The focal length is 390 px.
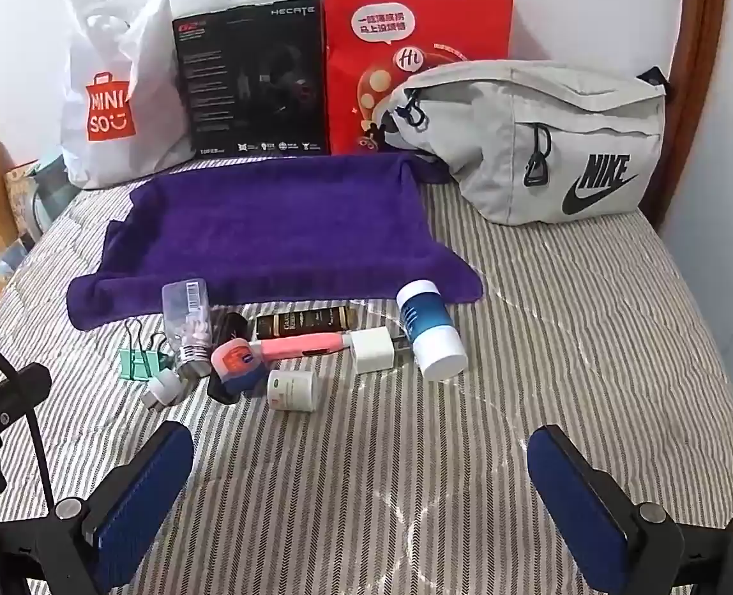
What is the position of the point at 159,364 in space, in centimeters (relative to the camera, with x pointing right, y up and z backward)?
(-16.9, -5.4, -28.5)

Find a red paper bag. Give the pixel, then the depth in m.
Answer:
[417, 50], 0.400 m

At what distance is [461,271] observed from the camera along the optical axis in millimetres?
340

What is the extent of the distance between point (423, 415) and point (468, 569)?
114 mm

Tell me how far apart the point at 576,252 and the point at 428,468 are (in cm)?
30.1

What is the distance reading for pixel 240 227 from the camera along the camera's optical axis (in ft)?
1.36

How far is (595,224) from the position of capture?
0.44 metres

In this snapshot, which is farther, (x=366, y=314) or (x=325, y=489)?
(x=366, y=314)

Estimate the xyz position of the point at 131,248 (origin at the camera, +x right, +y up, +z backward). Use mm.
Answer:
(-259, 57, -376)

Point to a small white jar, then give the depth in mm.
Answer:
(293,391), 254 mm

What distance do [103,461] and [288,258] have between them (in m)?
0.25

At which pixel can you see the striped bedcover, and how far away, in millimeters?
(576, 323), 324 millimeters

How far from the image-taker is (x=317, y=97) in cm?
47.6

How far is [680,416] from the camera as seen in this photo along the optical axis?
0.825 feet

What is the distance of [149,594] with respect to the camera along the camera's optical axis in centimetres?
16.8

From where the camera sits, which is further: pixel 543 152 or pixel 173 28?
pixel 173 28

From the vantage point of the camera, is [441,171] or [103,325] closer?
[103,325]

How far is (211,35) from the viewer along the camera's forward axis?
0.41 metres

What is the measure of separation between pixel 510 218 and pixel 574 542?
15.24 inches

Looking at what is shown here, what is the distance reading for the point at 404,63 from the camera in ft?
1.36
